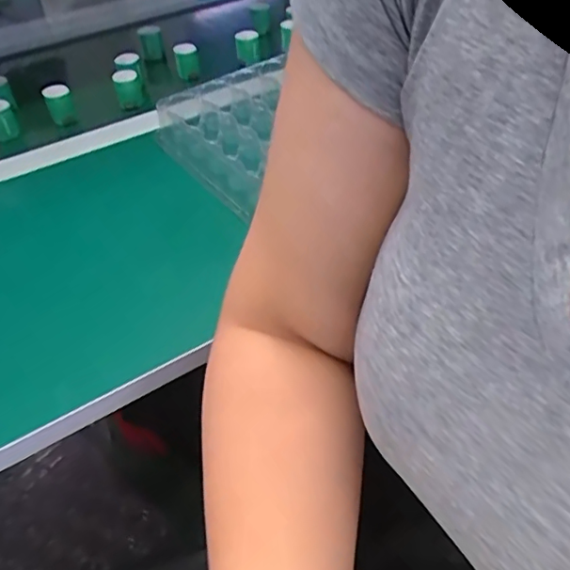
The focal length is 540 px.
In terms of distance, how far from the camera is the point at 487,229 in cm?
19.1

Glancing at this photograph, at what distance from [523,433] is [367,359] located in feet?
0.242

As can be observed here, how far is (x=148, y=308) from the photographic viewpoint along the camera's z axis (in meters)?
0.729

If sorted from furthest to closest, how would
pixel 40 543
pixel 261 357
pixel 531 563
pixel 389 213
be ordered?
pixel 40 543
pixel 261 357
pixel 389 213
pixel 531 563

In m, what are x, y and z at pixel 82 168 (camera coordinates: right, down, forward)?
(-0.215, -0.123, 0.575)

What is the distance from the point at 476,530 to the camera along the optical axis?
219 mm

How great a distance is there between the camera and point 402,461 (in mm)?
246

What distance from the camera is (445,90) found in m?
0.194

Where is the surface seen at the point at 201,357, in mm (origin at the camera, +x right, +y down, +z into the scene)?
(-61, 54, 400)

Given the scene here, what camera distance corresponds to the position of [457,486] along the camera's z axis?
221mm

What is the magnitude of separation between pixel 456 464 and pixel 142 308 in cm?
56.8

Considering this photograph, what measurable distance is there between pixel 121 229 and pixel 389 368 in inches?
19.30

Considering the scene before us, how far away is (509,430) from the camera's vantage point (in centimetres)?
19.9

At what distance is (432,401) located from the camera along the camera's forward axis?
8.56 inches

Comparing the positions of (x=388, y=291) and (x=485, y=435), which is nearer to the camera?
(x=485, y=435)

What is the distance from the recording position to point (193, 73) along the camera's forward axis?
2.287 ft

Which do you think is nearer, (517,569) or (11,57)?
(517,569)

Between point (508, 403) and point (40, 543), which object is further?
point (40, 543)

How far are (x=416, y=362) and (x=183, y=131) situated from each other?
0.426 m

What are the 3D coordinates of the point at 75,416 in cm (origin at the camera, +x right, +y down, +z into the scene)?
(-14.0, 8.8, 36.4)

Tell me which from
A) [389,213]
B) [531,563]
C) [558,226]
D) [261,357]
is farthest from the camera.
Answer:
[261,357]

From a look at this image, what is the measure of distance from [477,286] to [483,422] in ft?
0.172
